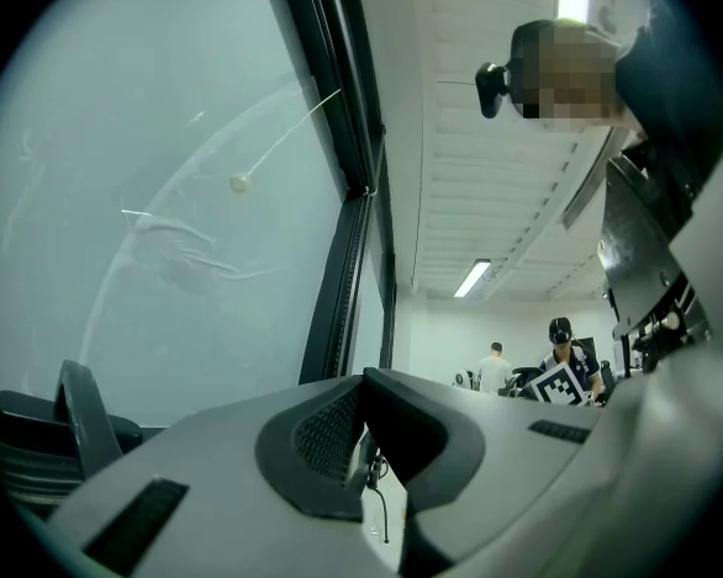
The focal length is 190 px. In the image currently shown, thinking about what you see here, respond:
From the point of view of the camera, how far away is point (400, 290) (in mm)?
3267

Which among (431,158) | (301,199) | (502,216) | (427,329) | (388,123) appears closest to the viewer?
(301,199)

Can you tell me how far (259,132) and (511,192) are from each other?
2.375m

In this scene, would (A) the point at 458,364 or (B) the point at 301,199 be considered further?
(A) the point at 458,364

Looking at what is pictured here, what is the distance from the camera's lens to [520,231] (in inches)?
78.75

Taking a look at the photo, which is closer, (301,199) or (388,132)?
(301,199)

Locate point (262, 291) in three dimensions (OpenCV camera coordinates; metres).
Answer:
(-0.163, 0.005, 0.284)

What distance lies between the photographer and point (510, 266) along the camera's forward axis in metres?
2.475

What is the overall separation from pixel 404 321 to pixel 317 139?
2861mm

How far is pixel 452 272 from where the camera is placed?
10.107ft

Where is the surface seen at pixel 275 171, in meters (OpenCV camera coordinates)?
(-0.155, -0.210, 0.284)

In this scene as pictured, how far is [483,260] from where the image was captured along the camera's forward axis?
206.2 centimetres

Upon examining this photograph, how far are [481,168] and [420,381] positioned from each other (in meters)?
2.118

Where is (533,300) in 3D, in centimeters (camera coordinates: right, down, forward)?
(376.6, 26.5, 320.8)

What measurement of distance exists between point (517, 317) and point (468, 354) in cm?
142.8

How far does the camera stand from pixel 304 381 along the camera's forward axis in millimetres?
390

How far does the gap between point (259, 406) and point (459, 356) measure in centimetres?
346.4

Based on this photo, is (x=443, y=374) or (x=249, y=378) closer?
(x=249, y=378)

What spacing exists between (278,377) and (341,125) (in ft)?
2.222

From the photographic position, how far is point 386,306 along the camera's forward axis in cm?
222.0

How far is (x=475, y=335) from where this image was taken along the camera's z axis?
301.1 cm

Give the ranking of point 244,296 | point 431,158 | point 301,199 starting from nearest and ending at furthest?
point 244,296 < point 301,199 < point 431,158

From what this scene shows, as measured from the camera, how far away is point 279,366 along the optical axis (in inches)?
12.86
